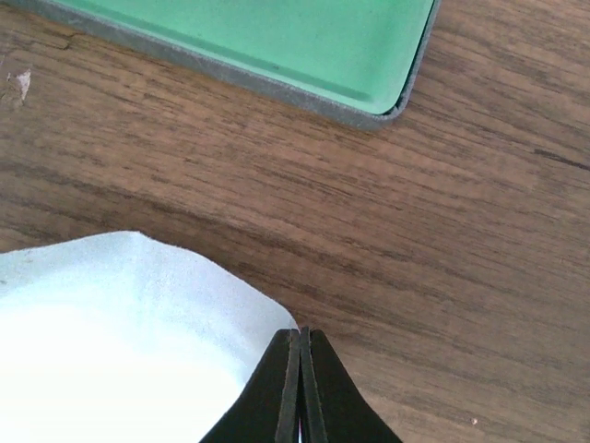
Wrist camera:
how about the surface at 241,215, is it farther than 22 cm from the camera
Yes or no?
no
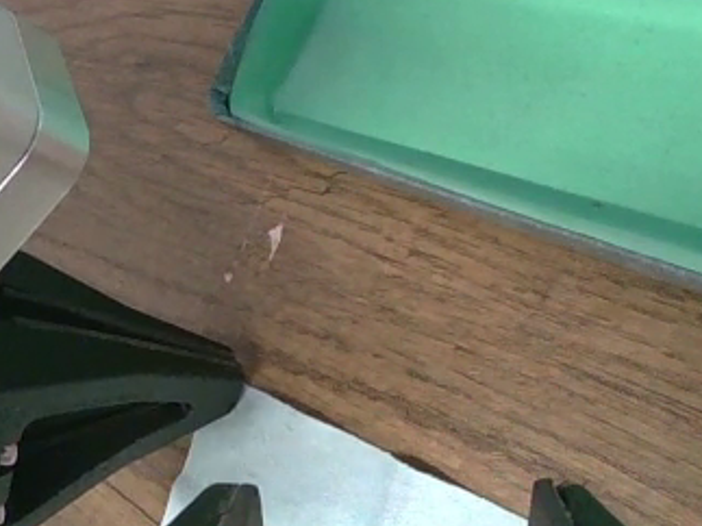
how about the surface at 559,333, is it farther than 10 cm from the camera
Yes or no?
yes
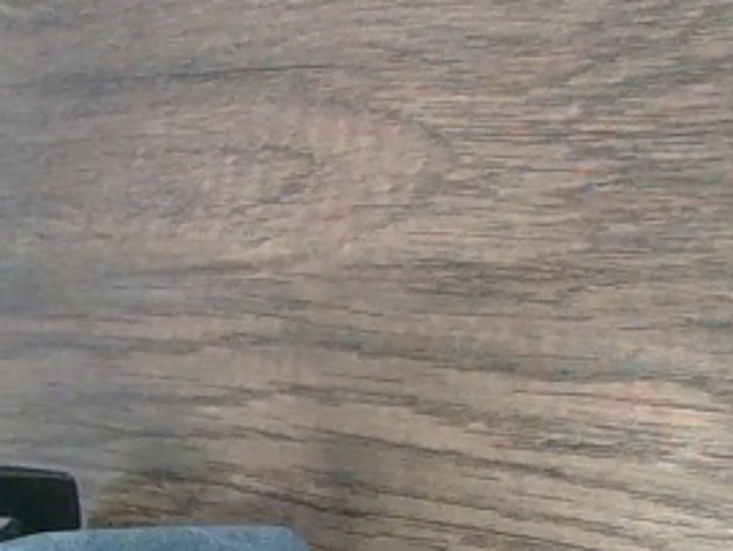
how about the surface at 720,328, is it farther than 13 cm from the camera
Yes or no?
yes
